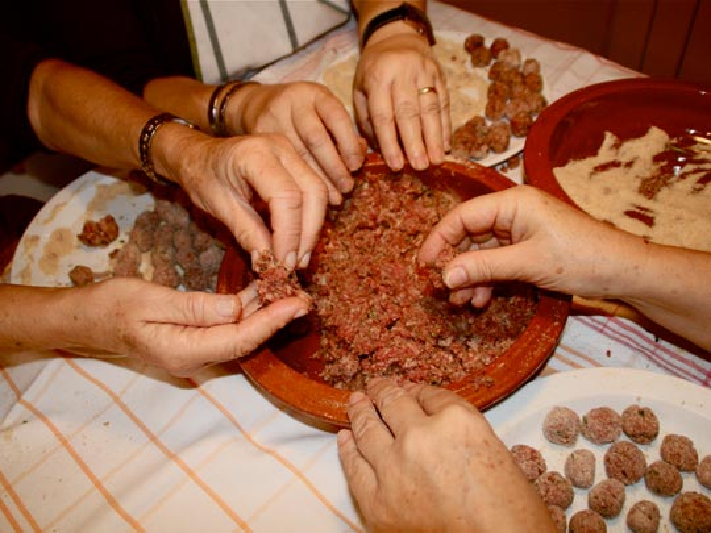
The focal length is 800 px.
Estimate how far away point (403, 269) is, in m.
0.66
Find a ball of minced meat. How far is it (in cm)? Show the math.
Pixel: (624, 462)
Endpoints: (608, 448), (640, 478)
Apparent size = √((640 − 608)² + (478 − 448)²) = 44 px
Actual size ≈ 3.1 cm
Distance from the camera = focal length × actual size / apparent size = 800 × 3.1 / 44 = 56.4 cm
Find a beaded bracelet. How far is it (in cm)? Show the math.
Pixel: (149, 142)
Endpoints: (145, 174), (166, 113)
Apparent size = √((166 − 145)² + (174 − 113)²) = 65 px
Actual size ≈ 5.7 cm
Distance from the camera = focal length × actual size / apparent size = 800 × 5.7 / 65 = 70.2 cm
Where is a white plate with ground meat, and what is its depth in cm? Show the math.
Pixel: (457, 83)
Endpoints: (333, 59), (533, 115)
Apparent size = √((533 − 333)² + (115 − 59)²) = 208 px
Actual size ≈ 22.6 cm
Distance from the camera = focal length × actual size / apparent size = 800 × 22.6 / 208 = 86.9 cm
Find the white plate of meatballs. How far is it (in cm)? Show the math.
Pixel: (473, 94)
Endpoints: (325, 62), (544, 107)
Apparent size = √((544 − 325)² + (107 − 62)²) = 224 px
Actual size ≈ 23.3 cm
Distance from the camera = focal length × actual size / apparent size = 800 × 23.3 / 224 = 83.2 cm
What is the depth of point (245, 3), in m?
0.88
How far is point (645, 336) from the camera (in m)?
0.65
